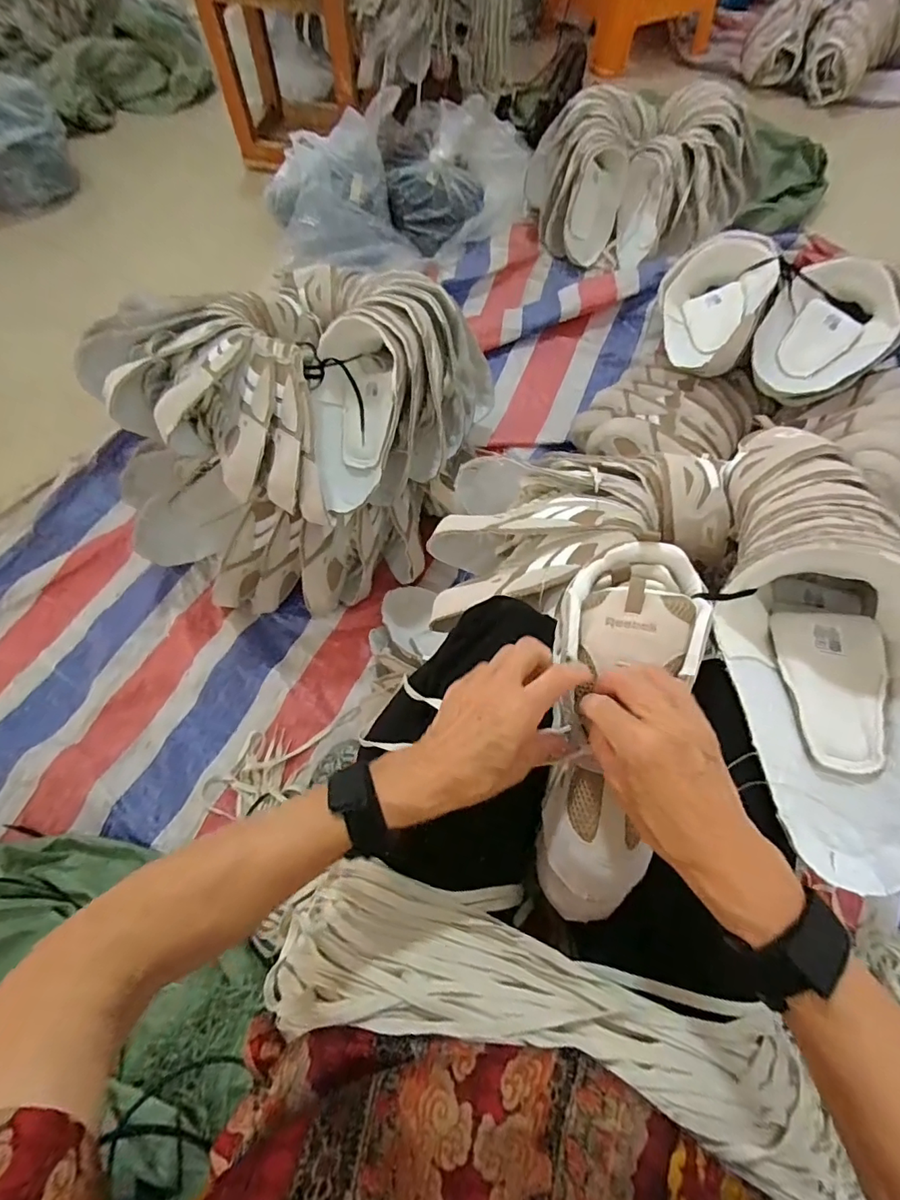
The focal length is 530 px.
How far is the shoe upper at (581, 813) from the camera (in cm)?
39.0
